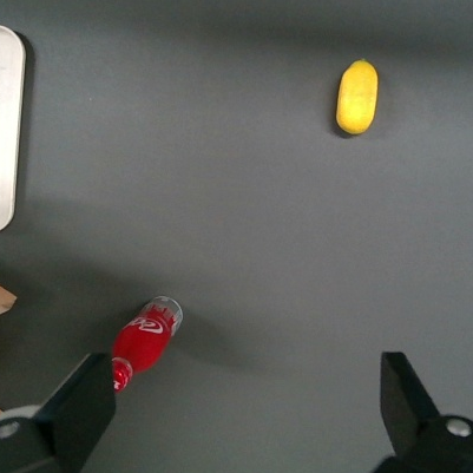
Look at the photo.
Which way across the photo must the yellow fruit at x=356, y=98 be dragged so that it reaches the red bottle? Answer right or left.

left

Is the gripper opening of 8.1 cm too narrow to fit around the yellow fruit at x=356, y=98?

no

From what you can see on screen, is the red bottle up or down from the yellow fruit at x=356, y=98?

down

